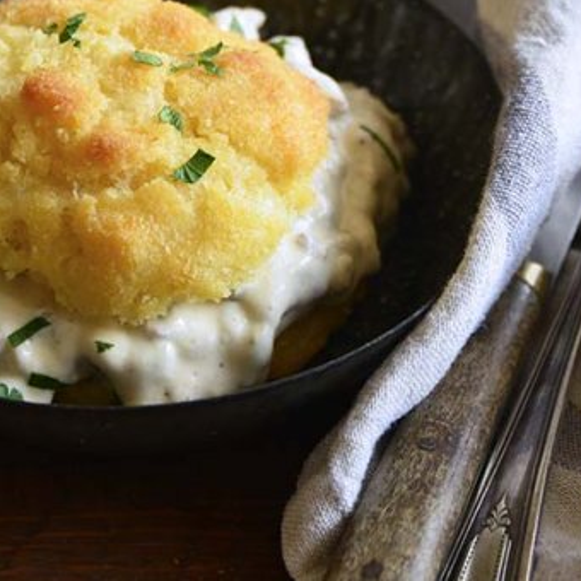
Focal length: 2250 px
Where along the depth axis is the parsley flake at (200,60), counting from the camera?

Looks like 438 mm.

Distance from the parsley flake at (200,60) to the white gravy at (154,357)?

About 62 mm.

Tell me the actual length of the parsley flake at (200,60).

close to 11 mm

